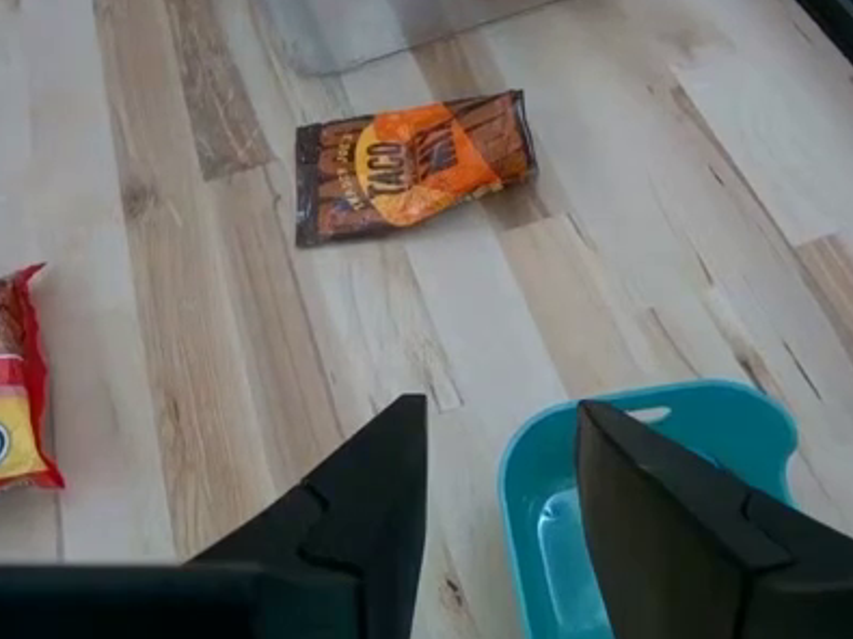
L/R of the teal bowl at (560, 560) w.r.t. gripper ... right
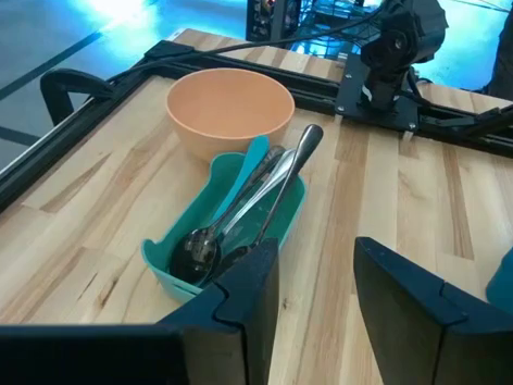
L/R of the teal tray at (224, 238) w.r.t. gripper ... left
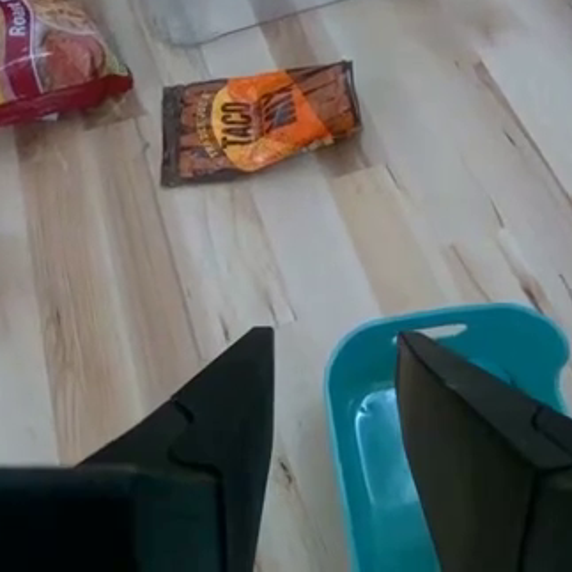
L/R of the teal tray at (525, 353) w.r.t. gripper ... right
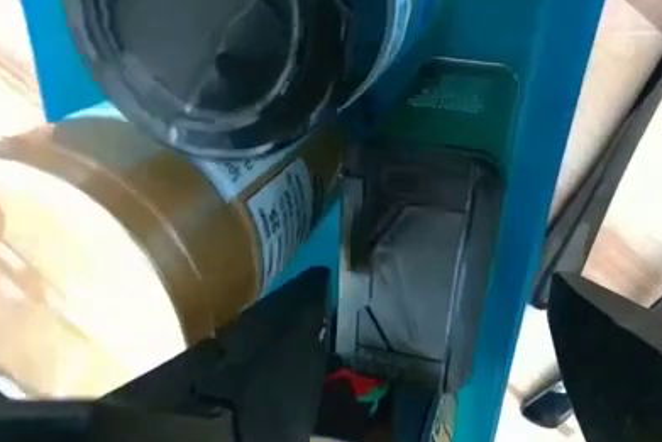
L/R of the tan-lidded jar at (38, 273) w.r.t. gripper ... left
